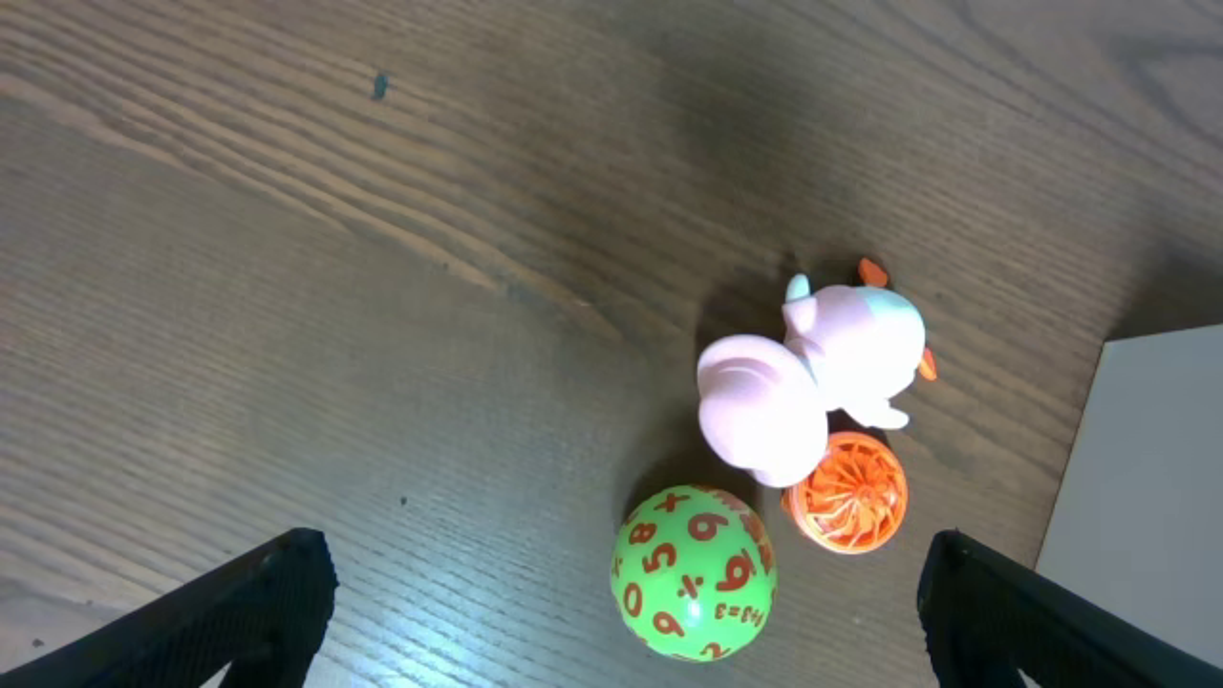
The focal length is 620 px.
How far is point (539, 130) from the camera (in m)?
0.305
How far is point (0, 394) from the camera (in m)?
0.270
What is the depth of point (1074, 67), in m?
0.334
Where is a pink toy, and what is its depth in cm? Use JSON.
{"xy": [851, 356], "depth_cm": 25.7}
